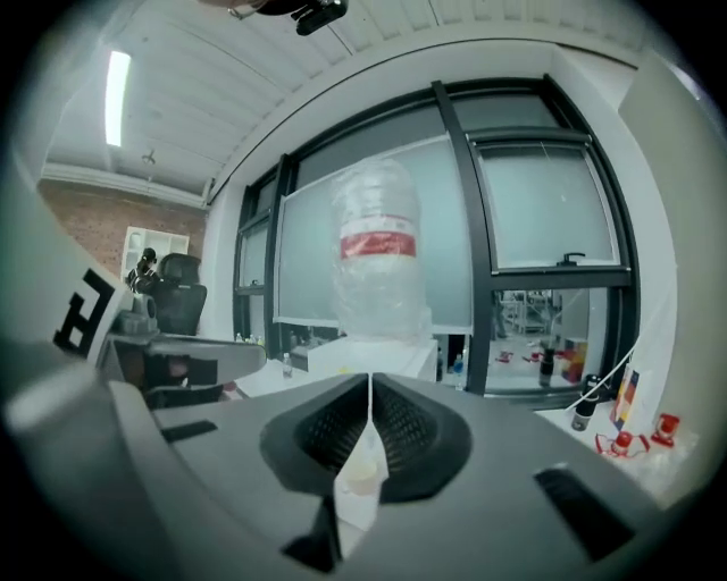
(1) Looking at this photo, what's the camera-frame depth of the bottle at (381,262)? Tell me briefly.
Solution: 0.380m from the camera.
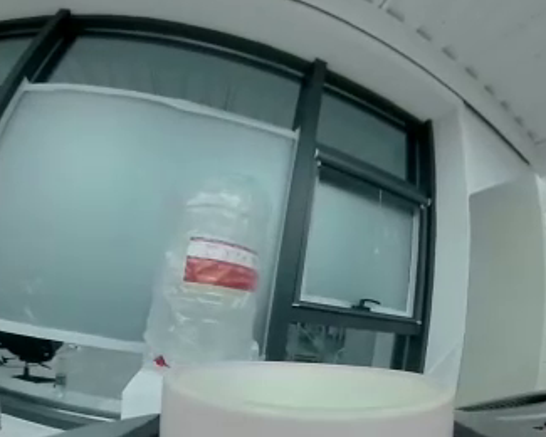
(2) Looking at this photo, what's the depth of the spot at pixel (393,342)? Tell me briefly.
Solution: 1.336m from the camera.
